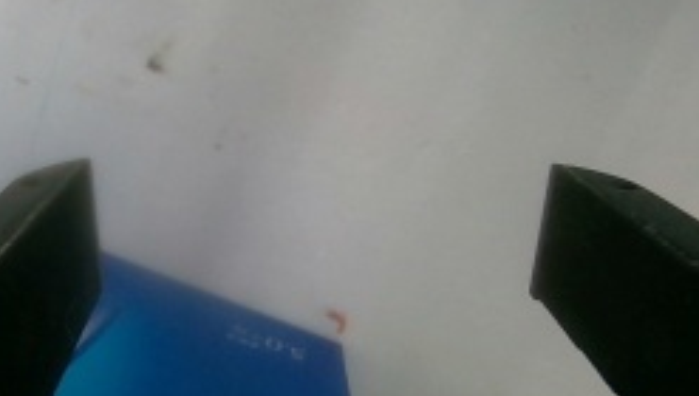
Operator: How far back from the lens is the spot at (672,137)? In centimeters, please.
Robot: approx. 27.3 centimeters
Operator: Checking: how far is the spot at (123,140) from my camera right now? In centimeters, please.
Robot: approx. 24.9 centimeters
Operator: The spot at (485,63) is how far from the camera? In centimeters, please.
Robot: approx. 25.9 centimeters
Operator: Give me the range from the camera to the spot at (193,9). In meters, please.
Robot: approx. 0.243 meters
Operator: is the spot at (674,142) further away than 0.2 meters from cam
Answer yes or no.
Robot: yes
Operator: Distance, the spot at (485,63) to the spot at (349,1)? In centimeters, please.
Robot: approx. 6.1 centimeters
